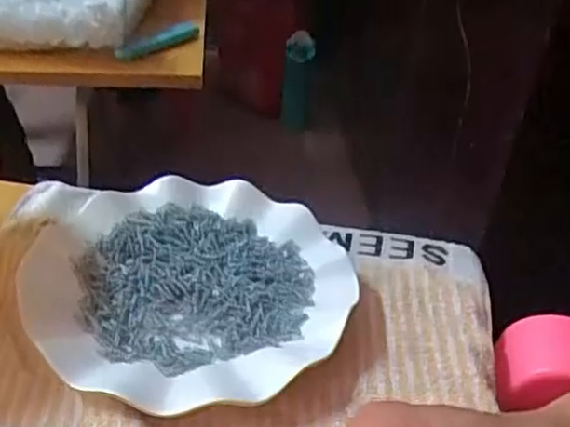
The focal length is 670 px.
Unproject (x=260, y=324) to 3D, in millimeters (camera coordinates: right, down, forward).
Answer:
(-14, 62, 371)

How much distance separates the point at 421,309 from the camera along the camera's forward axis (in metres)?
0.407

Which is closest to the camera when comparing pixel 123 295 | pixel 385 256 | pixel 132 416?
pixel 132 416

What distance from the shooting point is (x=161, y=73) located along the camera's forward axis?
647mm

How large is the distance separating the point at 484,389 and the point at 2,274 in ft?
0.915

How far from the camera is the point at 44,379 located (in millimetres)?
339

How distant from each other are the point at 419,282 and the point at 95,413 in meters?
0.212

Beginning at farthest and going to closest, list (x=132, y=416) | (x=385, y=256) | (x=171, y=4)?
(x=171, y=4), (x=385, y=256), (x=132, y=416)

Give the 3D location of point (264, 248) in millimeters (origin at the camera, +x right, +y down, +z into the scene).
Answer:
(-13, 22, 417)

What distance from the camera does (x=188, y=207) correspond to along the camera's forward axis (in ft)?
1.442

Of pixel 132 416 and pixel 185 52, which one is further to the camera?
pixel 185 52

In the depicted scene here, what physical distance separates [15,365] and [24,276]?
0.049 meters

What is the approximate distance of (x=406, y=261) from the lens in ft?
1.443

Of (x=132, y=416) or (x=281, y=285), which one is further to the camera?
(x=281, y=285)

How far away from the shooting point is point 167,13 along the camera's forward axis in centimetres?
87.0

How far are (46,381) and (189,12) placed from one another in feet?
2.203

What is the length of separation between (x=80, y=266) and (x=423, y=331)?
204 millimetres

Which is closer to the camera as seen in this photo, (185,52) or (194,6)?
(185,52)

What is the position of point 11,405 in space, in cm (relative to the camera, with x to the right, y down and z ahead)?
(-13.7, 9.6, 32.6)

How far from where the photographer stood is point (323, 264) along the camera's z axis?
407 millimetres

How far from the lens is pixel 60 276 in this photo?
378 mm

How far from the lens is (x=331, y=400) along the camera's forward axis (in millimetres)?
346

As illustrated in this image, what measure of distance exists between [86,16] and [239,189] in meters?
0.275
